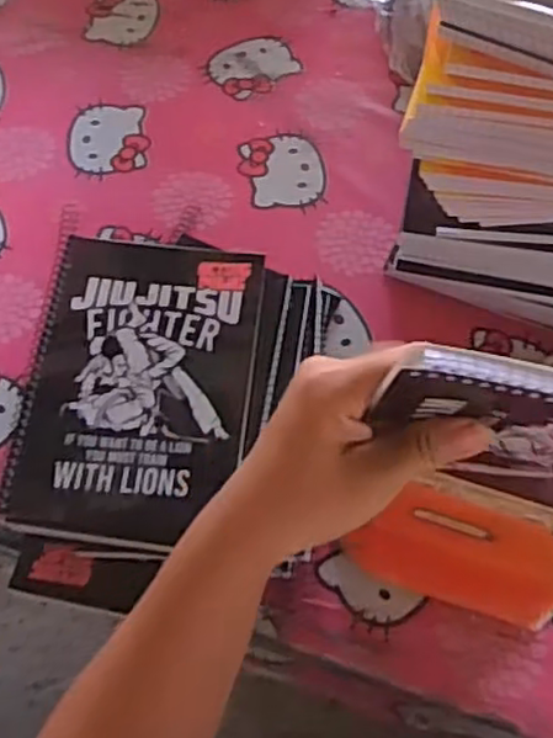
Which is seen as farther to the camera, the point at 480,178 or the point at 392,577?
the point at 392,577

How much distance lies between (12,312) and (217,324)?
18.6 centimetres

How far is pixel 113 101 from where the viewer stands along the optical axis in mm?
741

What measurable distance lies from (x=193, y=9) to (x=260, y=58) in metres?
0.104

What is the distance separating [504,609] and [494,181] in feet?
0.898

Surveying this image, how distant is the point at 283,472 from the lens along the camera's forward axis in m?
0.327

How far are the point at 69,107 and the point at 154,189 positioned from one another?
130 mm

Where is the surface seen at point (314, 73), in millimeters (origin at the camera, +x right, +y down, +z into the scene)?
(36, -284, 733)

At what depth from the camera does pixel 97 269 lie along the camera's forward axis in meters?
0.592

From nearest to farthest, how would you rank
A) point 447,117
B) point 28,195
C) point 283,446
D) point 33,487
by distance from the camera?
point 283,446 → point 447,117 → point 33,487 → point 28,195

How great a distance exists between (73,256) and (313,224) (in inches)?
7.83

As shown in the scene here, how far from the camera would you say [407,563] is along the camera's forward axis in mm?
553

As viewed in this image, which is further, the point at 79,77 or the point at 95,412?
the point at 79,77

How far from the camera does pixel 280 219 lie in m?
0.674

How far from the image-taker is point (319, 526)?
0.336 m

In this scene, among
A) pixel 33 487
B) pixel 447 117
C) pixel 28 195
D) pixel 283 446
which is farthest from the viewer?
pixel 28 195

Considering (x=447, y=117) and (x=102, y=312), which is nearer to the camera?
(x=447, y=117)

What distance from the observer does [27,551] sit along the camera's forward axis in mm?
563

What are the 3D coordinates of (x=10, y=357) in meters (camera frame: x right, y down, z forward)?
(-0.202, -0.014, 0.646)

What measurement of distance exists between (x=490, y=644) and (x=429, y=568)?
5.8 centimetres

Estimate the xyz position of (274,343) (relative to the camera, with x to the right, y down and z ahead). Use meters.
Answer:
(0.000, -0.021, 0.575)

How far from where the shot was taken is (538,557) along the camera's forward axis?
536 millimetres

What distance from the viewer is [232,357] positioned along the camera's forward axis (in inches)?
22.39
